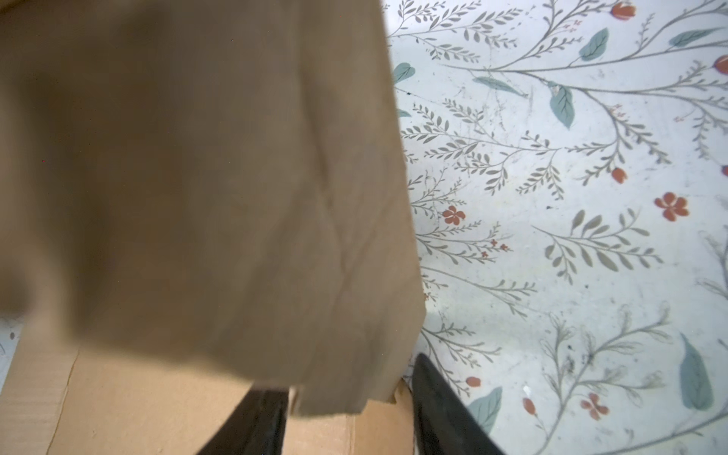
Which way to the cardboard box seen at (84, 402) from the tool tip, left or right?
left
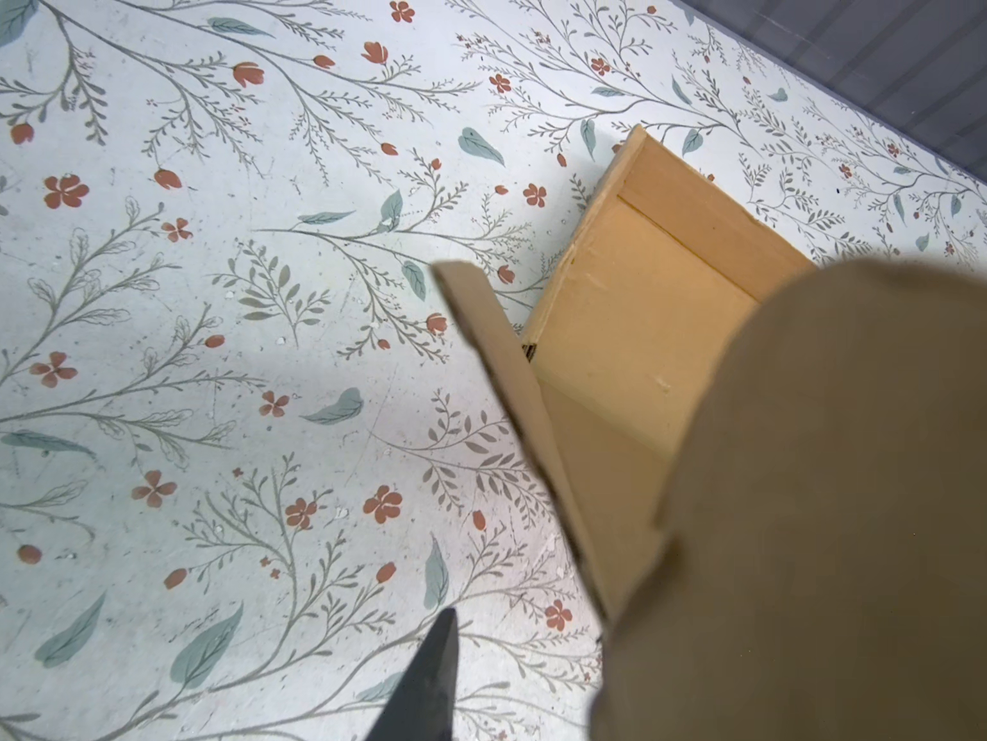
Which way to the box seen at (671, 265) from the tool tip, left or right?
right
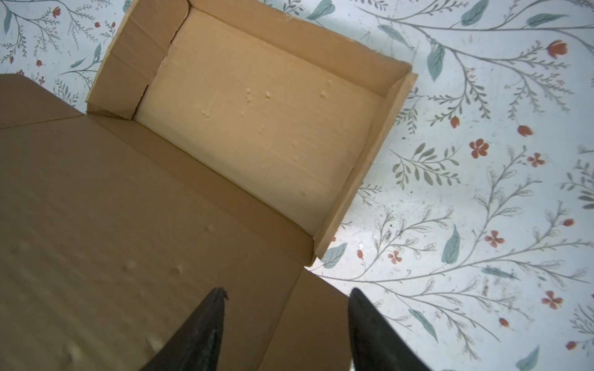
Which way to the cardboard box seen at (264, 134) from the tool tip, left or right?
left
